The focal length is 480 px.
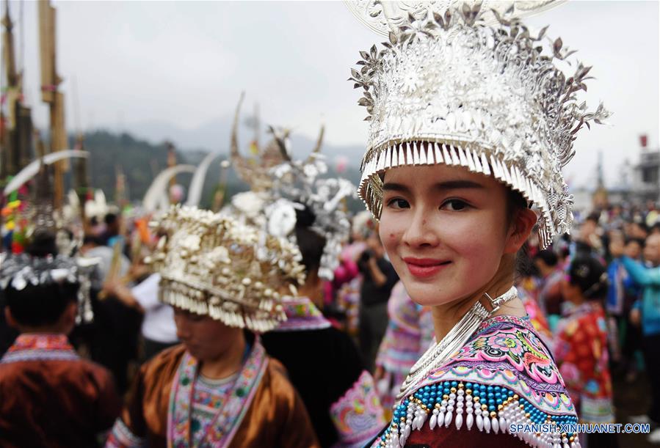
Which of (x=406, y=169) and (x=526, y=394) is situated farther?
(x=406, y=169)

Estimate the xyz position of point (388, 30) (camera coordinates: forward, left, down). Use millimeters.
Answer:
(1446, -176, -579)

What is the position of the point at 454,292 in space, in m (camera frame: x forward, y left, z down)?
(1.23, -0.31, 0.17)

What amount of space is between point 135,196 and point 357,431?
3179cm

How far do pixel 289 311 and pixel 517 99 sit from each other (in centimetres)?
196

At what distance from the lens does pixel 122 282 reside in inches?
196

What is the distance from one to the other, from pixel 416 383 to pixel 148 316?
13.0 ft

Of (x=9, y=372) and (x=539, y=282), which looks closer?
(x=9, y=372)

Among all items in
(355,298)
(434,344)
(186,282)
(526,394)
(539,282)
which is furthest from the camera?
(355,298)

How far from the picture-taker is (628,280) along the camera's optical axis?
22.5 feet

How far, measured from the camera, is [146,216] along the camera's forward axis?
896cm

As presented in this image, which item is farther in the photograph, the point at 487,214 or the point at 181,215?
the point at 181,215

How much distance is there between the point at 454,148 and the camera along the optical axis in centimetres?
116

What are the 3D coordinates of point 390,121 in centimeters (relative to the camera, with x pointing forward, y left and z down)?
(127, -16, -27)

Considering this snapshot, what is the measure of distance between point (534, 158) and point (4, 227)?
6.40m

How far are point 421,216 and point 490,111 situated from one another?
31 centimetres

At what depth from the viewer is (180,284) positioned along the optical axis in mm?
2311

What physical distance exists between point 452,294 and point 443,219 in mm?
195

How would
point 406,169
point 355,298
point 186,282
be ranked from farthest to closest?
point 355,298 → point 186,282 → point 406,169

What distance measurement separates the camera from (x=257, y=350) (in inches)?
96.1

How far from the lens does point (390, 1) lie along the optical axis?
148cm

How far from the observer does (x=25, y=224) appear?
12.3ft

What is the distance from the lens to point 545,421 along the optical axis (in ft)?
3.44
